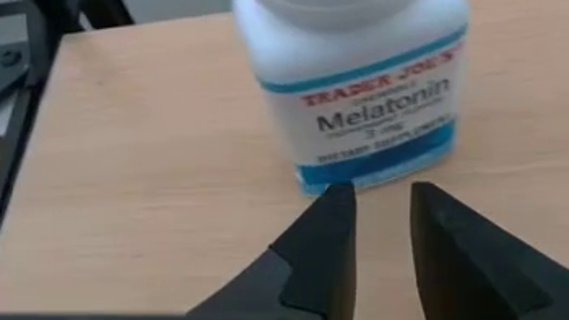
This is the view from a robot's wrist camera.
Given pixel [142, 174] and pixel [425, 285], return the one closer to the camera. Answer in a sentence.
Comparing pixel [142, 174] and pixel [425, 285], the smaller distance from the camera belongs to pixel [425, 285].
pixel [439, 103] or pixel [127, 250] nearer to camera
Answer in a sentence.
In the depth comparison of pixel [439, 103] and pixel [127, 250], the closer one is pixel [439, 103].
How much distance separates the camera from pixel [512, 82] in cm? Answer in a sentence.
The range from the camera to pixel [512, 82] is 15.8 centimeters.
i need the depth for pixel [30, 220]
In cm, please. Answer in a sentence.
The camera is separated from pixel [30, 220] by 16.8 centimeters.
Depth reading at pixel [256, 138] in cm? Answer in a sentence.
Along the camera's viewing axis, pixel [256, 138] is 16.6 centimeters out.
